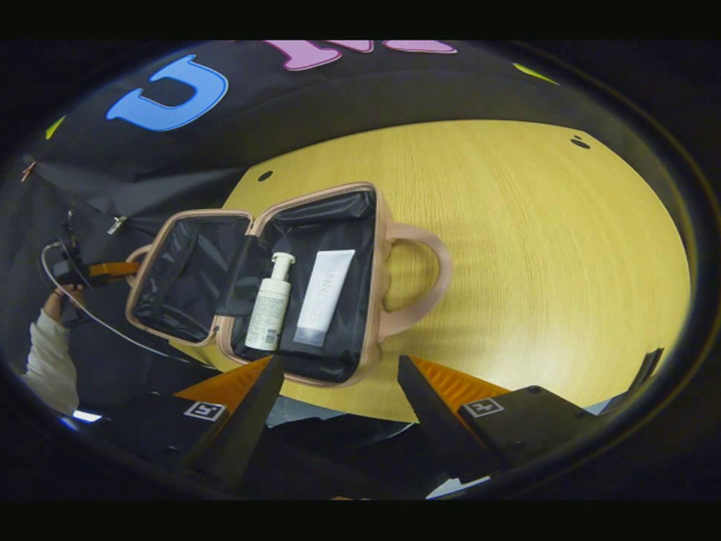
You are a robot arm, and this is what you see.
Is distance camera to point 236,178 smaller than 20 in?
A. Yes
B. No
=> B
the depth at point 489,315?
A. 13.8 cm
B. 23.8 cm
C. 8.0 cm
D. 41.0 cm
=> B
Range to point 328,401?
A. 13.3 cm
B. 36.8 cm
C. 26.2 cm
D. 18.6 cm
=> C
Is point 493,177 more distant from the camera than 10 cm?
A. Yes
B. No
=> A
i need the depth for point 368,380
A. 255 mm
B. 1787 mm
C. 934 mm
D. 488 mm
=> A
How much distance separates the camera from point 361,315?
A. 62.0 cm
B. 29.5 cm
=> B
